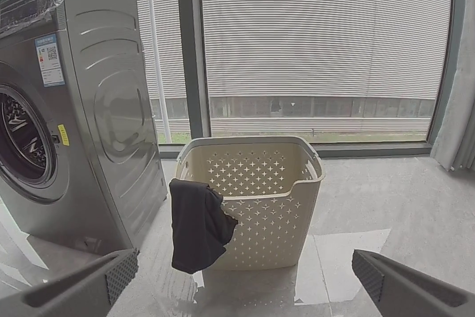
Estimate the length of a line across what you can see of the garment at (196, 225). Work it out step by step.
True span ≈ 15.5 cm
Opposite edges: (172, 226), (236, 224)
Span in pixels = √((236 − 172)² + (226 − 224)²) = 64 px
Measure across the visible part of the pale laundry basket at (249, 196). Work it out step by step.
True span ≈ 41.3 cm
Opposite edges: (248, 136), (252, 269)
Span in pixels = √((252 − 248)² + (269 − 136)²) = 133 px
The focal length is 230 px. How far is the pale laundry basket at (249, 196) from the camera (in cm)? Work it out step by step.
Distance = focal length × true span ÷ span in pixels = 230 × 41.3 ÷ 133 = 71.4 cm
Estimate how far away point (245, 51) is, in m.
1.12
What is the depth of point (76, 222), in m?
0.61
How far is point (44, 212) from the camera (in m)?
0.62
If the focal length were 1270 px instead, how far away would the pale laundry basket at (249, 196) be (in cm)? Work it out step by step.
Distance = focal length × true span ÷ span in pixels = 1270 × 41.3 ÷ 133 = 394.4 cm
